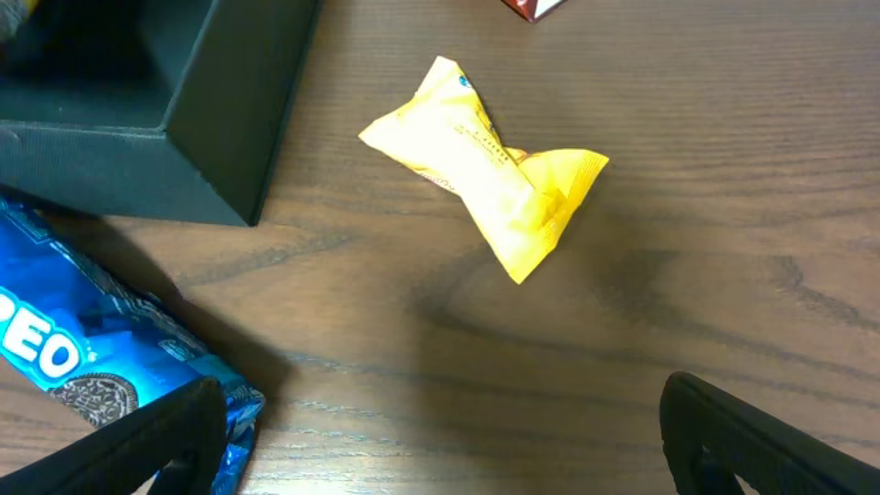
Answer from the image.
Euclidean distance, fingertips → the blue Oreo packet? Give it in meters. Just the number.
0.145
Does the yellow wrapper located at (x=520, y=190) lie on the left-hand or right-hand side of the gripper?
right
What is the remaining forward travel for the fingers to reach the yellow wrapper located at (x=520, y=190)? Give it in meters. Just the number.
0.107
